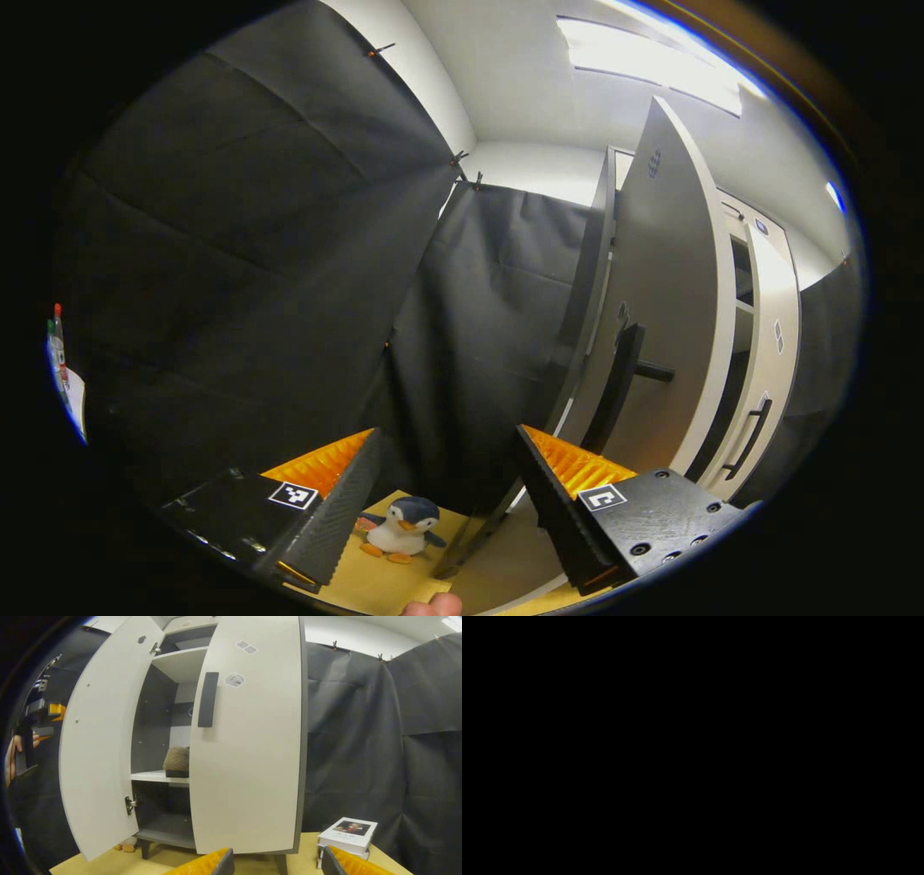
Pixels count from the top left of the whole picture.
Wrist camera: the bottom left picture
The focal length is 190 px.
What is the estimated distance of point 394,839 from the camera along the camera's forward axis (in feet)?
2.15

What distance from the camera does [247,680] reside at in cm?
42.0

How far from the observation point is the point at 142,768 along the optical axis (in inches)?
22.37

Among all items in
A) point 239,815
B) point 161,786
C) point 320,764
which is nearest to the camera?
point 239,815

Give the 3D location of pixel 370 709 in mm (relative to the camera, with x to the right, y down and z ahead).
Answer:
(789, -294, 831)

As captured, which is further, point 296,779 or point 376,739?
point 376,739

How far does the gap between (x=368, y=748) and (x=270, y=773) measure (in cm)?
79.0

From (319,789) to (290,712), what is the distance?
634 millimetres

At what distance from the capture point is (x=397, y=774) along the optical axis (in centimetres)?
72.7

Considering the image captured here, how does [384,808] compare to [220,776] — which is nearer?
[220,776]

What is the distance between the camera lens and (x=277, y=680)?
420 mm

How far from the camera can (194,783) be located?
1.335ft

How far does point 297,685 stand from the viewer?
0.42 m

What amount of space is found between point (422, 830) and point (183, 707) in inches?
58.40

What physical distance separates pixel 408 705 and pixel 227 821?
119.1 cm

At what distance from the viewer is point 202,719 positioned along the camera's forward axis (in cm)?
37.9

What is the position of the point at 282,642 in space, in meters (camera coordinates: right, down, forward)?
(0.119, -0.353, 0.437)

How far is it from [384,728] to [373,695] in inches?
10.09

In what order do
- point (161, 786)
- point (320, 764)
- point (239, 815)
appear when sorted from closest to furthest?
1. point (239, 815)
2. point (161, 786)
3. point (320, 764)

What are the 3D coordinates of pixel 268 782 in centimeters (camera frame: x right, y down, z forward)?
(8.6, 9.6, 40.1)

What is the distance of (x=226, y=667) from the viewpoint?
42.3 centimetres

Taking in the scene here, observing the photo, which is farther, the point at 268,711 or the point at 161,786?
the point at 161,786

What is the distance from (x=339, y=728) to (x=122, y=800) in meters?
1.03
